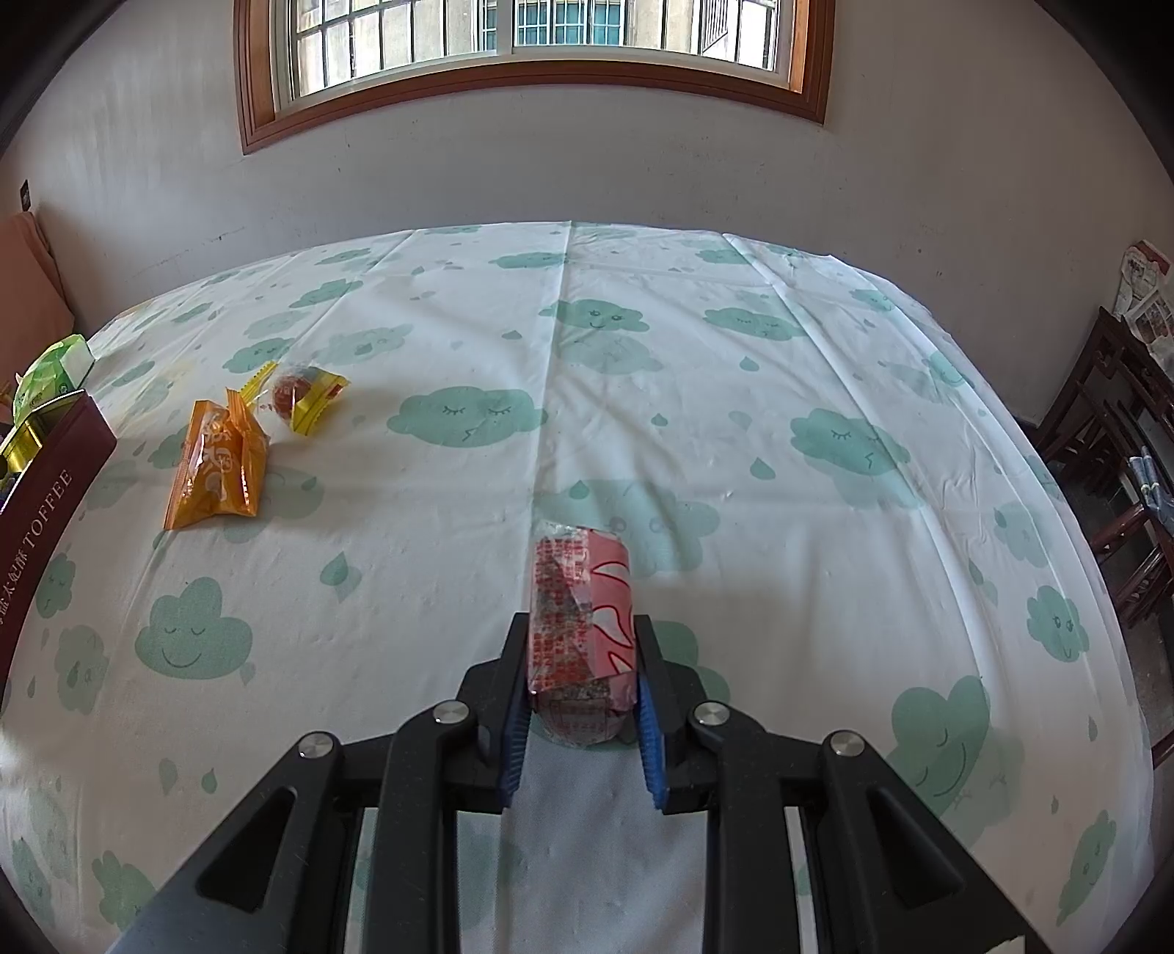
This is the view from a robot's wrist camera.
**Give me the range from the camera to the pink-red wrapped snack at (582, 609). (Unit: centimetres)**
About 10.2 cm.

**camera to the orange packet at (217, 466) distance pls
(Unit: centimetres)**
About 14.0 cm.

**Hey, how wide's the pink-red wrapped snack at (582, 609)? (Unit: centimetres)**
About 2.4 cm.

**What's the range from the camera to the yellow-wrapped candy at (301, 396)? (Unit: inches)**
About 7.2 in.

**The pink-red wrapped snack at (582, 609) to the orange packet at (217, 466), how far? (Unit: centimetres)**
About 15.8 cm.

